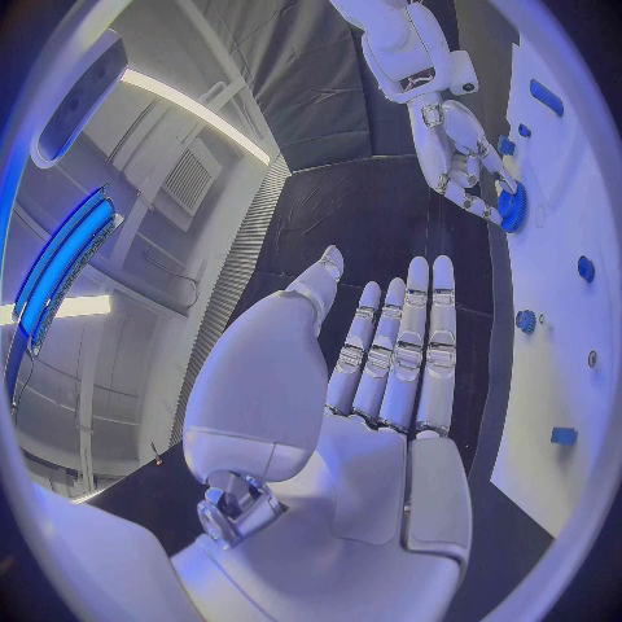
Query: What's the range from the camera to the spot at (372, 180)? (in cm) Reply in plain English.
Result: Along the camera's viewing axis, the spot at (372, 180) is 96 cm out.
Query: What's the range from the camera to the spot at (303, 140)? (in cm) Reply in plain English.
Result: Along the camera's viewing axis, the spot at (303, 140) is 110 cm out.
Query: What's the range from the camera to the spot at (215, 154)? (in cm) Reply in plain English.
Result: Along the camera's viewing axis, the spot at (215, 154) is 164 cm out.
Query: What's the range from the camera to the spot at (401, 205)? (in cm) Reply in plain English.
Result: Along the camera's viewing axis, the spot at (401, 205) is 83 cm out.
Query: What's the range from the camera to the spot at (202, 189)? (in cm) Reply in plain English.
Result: Along the camera's viewing axis, the spot at (202, 189) is 162 cm out.
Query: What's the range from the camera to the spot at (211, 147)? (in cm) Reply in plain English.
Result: Along the camera's viewing axis, the spot at (211, 147) is 156 cm out.
